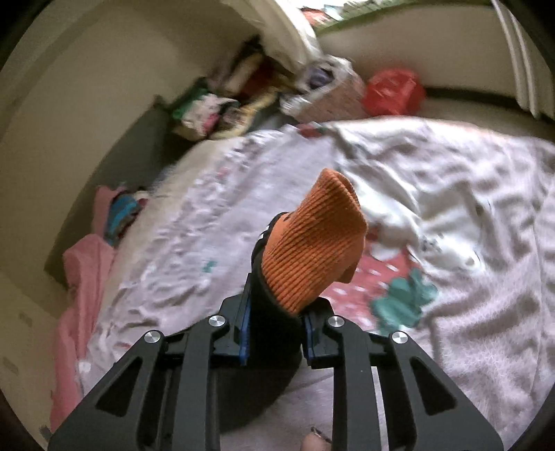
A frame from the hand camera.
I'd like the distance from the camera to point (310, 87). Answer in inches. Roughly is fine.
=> 43 inches.
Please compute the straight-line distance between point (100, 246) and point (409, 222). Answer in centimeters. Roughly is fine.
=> 162 centimeters.
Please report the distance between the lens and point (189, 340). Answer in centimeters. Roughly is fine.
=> 7 centimeters.
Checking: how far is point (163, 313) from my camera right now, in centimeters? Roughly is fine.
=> 30 centimeters.
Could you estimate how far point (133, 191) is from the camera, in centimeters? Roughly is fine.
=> 155 centimeters.
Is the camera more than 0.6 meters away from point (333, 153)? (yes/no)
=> No.
